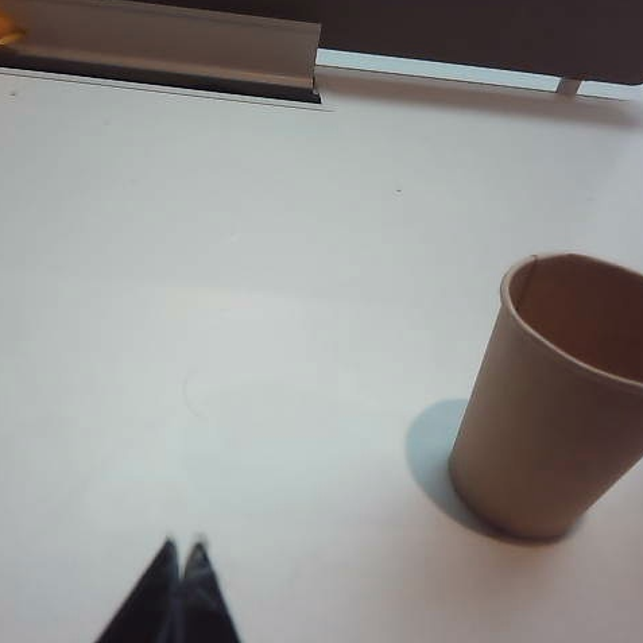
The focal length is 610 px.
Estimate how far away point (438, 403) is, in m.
0.299
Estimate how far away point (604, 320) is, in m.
0.242
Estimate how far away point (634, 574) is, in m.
0.235
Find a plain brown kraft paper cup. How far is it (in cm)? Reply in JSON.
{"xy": [562, 398], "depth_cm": 19.3}
